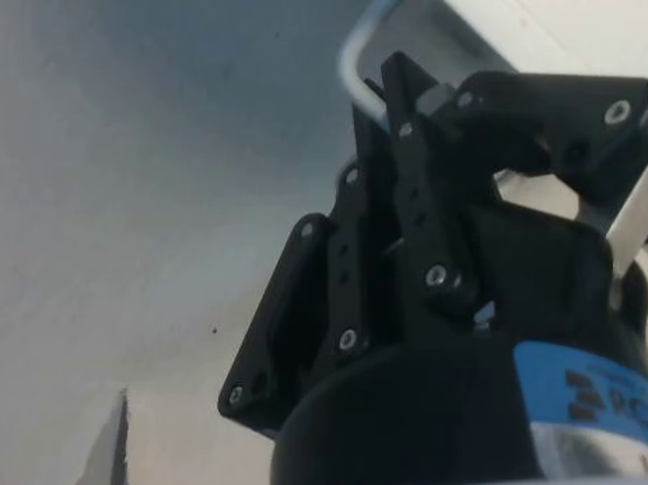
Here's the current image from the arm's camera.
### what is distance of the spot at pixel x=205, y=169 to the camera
51.2 cm

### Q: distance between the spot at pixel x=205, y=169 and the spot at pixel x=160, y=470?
20.5 cm

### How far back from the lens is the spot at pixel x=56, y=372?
52.9 cm

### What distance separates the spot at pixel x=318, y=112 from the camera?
51.6 cm

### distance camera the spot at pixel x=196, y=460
56.6 cm

